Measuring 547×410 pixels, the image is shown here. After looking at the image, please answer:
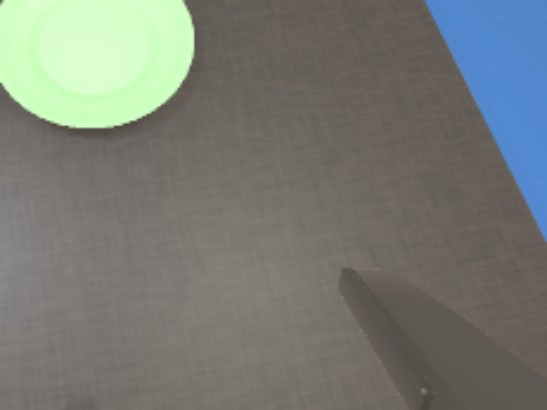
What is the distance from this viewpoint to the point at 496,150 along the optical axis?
16.52 inches

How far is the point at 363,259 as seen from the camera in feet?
1.208

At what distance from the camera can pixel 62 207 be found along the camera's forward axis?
0.319m

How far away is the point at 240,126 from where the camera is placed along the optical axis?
37.0 centimetres

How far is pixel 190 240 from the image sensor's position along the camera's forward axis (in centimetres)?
33.8

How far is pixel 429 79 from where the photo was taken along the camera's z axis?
42.3cm

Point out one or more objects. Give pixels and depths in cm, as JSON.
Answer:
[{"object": "plate", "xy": [91, 41], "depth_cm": 35.0}]

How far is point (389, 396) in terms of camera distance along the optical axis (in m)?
0.349
